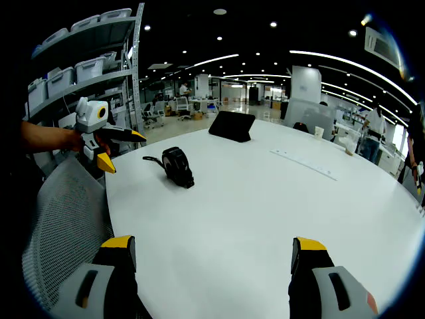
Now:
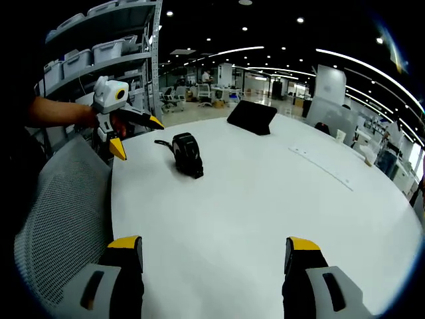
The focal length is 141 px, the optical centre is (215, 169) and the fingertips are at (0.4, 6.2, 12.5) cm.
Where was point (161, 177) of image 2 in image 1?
[153, 190]
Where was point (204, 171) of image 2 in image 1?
[194, 181]
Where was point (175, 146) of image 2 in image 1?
[165, 160]
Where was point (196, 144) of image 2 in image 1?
[185, 156]
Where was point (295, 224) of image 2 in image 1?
[287, 224]
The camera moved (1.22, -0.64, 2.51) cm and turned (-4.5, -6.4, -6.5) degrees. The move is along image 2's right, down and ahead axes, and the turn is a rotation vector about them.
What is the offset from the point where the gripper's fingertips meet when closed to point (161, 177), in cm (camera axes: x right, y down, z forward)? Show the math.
Match in image 1: (153, 190)
Lens distortion: too large to triangulate
Depth ≈ 32.1 cm
Right of the camera ≈ -13.0 cm
Down from the camera ≈ 1.9 cm
From the fingertips = (right, down, depth) - fingertips = (-13.0, 1.9, 32.1) - (0.4, 6.2, 12.5) = (-13.4, -4.3, 19.6) cm
Is that point where the fingertips would close? no
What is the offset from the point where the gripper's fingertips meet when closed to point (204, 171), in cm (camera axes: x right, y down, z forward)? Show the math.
Match in image 1: (194, 181)
Lens distortion: small
Corrected for the turn = (194, 181) rotated by (4.5, 6.4, 6.5) degrees = (209, 168)
Parallax in x = 209 - 204 = 5 px, too small to triangulate
Depth ≈ 34.1 cm
Right of the camera = (x - centre x) · depth / focal length = (204 - 215) · 34.1 / 141 = -2.7 cm
Down from the camera = (y - centre y) · depth / focal length = (171 - 169) · 34.1 / 141 = 0.5 cm
From the fingertips = (right, down, depth) - fingertips = (-2.7, 0.5, 34.1) - (0.4, 6.2, 12.5) = (-3.1, -5.7, 21.6) cm
Is that point where the fingertips would close? no
